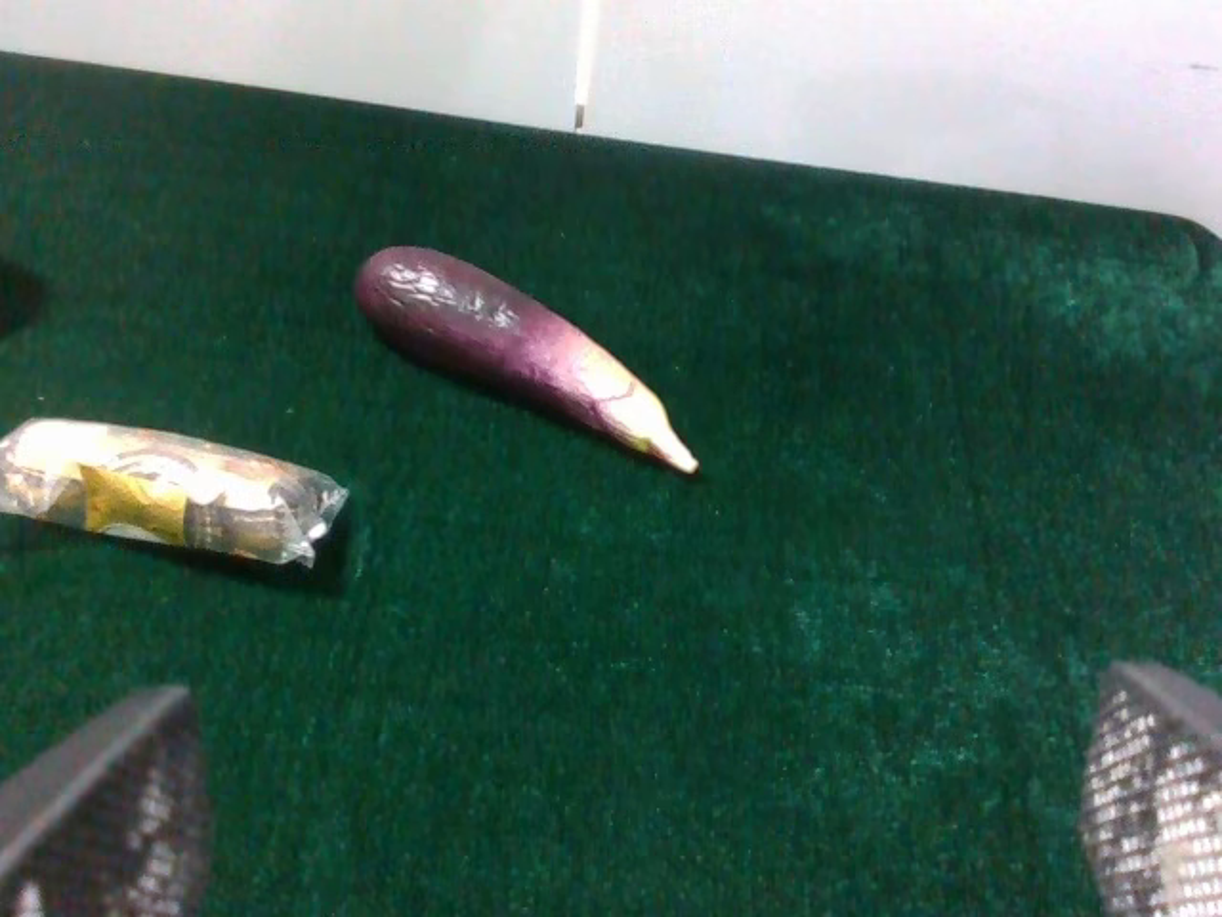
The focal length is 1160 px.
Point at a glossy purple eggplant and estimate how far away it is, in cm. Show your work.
Pixel: (514, 350)
Endpoints: (358, 276), (661, 404)
Size in the image = √((661 - 358)² + (404 - 276)²) = 329 px
Actual size ≈ 14.5 cm
Distance from the camera = focal length × actual size / size in the image = 1160 × 14.5 / 329 = 51.1 cm
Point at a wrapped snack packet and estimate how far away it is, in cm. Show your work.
Pixel: (163, 491)
Endpoints: (161, 543), (180, 436)
Size in the image = √((180 - 161)² + (543 - 436)²) = 109 px
Actual size ≈ 4.1 cm
Distance from the camera = focal length × actual size / size in the image = 1160 × 4.1 / 109 = 43.6 cm
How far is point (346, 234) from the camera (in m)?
0.584
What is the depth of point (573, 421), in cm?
51.4
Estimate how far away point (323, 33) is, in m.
0.643
